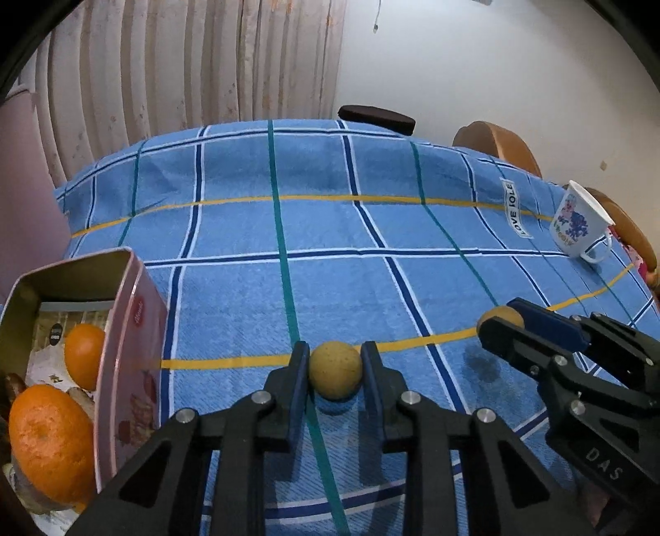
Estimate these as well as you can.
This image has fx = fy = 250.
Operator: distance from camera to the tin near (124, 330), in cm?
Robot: 8.4 centimetres
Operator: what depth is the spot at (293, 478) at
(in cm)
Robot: 8.8 centimetres
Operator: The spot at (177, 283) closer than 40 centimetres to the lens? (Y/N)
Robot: Y
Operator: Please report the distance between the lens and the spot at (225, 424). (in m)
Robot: 0.063 metres
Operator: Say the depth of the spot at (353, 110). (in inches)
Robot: 62.8 inches
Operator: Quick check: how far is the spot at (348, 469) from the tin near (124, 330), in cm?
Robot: 11.9 centimetres
